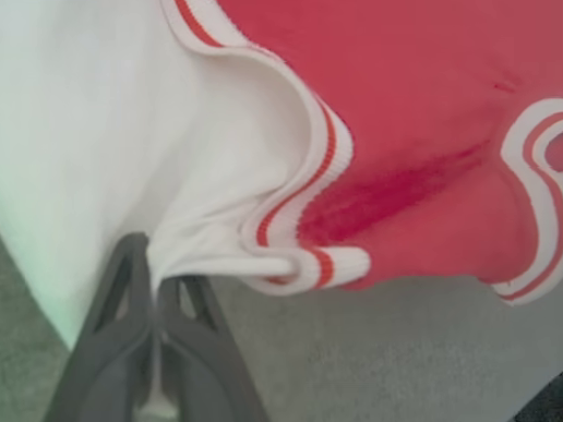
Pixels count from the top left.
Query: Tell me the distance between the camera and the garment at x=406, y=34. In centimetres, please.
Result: Around 19.0 centimeters.
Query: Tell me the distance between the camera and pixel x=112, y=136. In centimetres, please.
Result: Around 11.0 centimeters.
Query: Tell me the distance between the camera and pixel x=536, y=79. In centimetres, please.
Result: Around 23.2 centimeters.
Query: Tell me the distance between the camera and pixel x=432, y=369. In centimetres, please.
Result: Around 17.6 centimeters.
